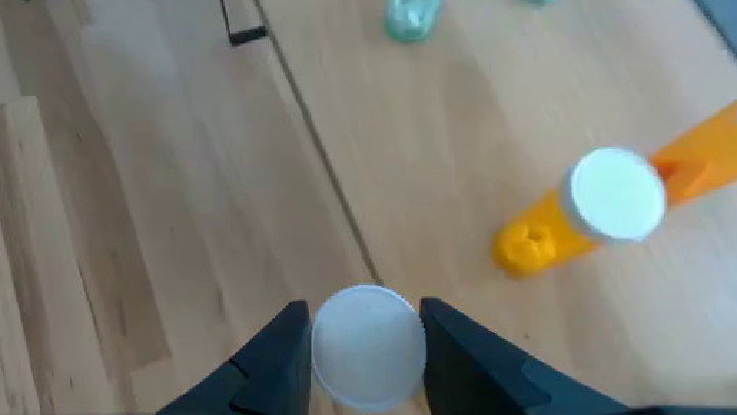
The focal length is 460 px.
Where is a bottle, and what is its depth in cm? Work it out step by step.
Pixel: (415, 32)
Edges: (387, 12), (440, 12)
Apparent span = 440 - 387 = 53 px
Actual span ≈ 2.3 cm
Distance from the camera = focal length * actual span / apparent span = 460 * 2.3 / 53 = 20.0 cm
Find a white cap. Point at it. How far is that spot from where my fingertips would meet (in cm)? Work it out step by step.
Where the fingertips would meet: pixel (368, 318), depth ≈ 10.9 cm
White cap: pixel (367, 329), depth ≈ 10.0 cm
Ahead = object depth - fingertip depth = 10.0 - 10.9 = -0.9 cm
Right of the fingertips ≈ -0.1 cm
Down from the fingertips ≈ 0.1 cm
Total distance = sqrt(ahead^2 + right^2 + down^2) = sqrt((-0.9)^2 + (-0.1)^2 + 0.1^2) = 0.9 cm
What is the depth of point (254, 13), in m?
0.39
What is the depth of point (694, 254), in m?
0.19
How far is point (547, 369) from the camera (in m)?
0.07
